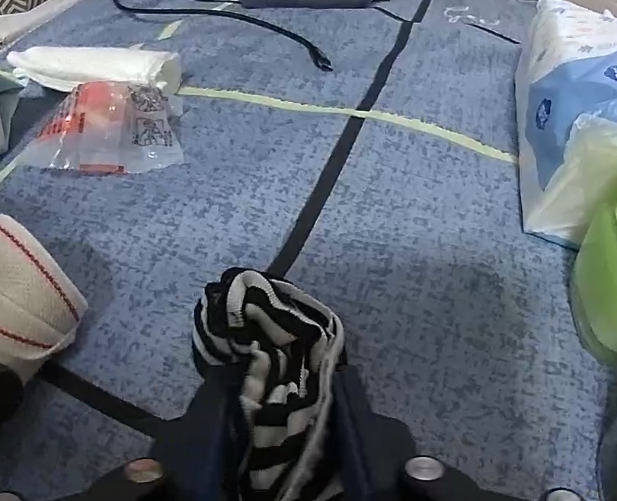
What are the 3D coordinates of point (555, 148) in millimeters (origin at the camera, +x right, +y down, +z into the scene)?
(90, -37, 152)

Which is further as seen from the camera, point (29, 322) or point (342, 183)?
point (342, 183)

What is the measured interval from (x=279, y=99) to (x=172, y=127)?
0.186 ft

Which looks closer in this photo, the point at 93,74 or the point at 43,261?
the point at 43,261

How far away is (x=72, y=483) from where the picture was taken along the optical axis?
109 mm

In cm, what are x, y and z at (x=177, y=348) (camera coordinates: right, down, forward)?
(-4.0, 3.0, 13.9)

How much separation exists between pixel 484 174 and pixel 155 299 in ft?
0.487

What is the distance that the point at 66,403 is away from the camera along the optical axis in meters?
0.125

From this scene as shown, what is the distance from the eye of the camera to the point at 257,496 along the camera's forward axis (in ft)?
0.324

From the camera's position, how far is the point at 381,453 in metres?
0.084

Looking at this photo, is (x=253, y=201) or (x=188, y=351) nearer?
(x=188, y=351)

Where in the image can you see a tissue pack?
[609,87]

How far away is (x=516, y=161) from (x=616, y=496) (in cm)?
15.5

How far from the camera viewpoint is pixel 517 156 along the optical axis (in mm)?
210

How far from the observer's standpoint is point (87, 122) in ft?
0.607

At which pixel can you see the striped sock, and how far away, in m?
(273, 400), 0.108 m

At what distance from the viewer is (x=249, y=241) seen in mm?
171

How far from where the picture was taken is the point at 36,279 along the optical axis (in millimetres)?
118

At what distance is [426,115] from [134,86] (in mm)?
144
